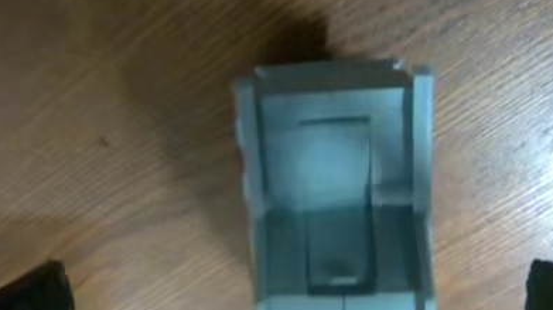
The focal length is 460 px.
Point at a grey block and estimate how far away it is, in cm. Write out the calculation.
Pixel: (334, 126)
Opposite edges: (249, 212), (429, 209)
Apparent size = √((429 − 249)² + (212 − 209)²) = 180 px
Real size ≈ 4.6 cm
Distance from the camera = focal length × real size / apparent size = 460 × 4.6 / 180 = 11.8 cm
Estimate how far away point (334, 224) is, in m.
0.118
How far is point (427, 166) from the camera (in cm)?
11.3
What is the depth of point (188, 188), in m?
0.189
